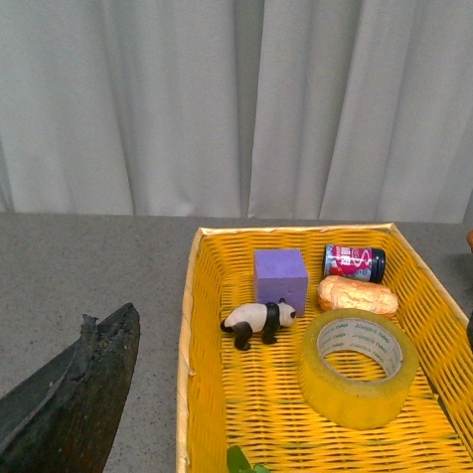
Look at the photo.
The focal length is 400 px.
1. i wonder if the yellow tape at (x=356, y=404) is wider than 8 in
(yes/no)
no
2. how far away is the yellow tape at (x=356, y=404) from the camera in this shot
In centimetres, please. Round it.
35 cm
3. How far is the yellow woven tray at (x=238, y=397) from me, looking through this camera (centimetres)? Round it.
39 cm
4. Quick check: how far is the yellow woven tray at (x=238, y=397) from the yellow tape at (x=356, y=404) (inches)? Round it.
4 in
